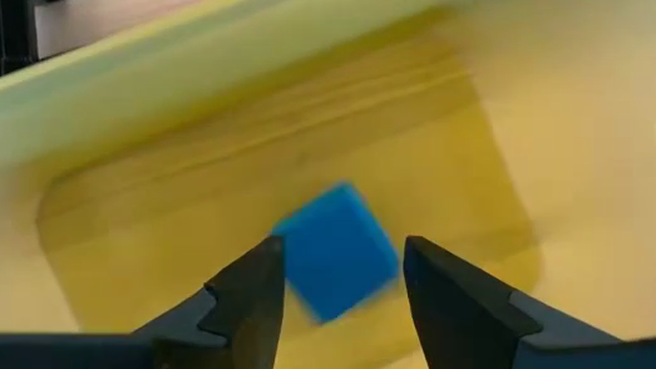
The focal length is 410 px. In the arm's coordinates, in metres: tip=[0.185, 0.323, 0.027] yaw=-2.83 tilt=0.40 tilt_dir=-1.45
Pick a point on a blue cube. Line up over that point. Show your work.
Blue cube: at (336, 254)
Where the gripper would land: (350, 255)
Error right in the image ≈ -0.004 m
Error up in the image ≈ 0.000 m
Image right, in the arm's axes = (cos(yaw), sin(yaw)) = (cos(-2.83), sin(-2.83)) = (-0.952, -0.307)
Image up, in the arm's axes = (-sin(yaw), cos(yaw)) = (0.307, -0.952)
Move = error right × image right + error up × image up = -0.004 × (-0.952, -0.307) + 0.000 × (0.307, -0.952) = (0.004, 0.001) m
New position = tip + move = (0.185, 0.323) + (0.004, 0.001) = (0.189, 0.324) m
Length of the move = √(0.004² + 0.001²) = 0.004 m
Lined up to begin with (within 0.02 m)? 0.004 < 0.02, so yes
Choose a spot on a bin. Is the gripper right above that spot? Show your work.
Bin: at (538, 107)
Where the gripper would land: (350, 255)
Error right in the image ≈ 0.078 m
Error up in the image ≈ 0.050 m
Image right, in the arm's axes = (cos(yaw), sin(yaw)) = (cos(-2.83), sin(-2.83)) = (-0.952, -0.307)
Image up, in the arm's axes = (-sin(yaw), cos(yaw)) = (0.307, -0.952)
Move = error right × image right + error up × image up = 0.078 × (-0.952, -0.307) + 0.050 × (0.307, -0.952) = (-0.059, -0.072) m
New position = tip + move = (0.185, 0.323) + (-0.059, -0.072) = (0.126, 0.251) m
Length of the move = √((-0.059)² + (-0.072)²) = 0.093 m
Lined up (within 0.02 m)? 0.093 ≥ 0.02, so no
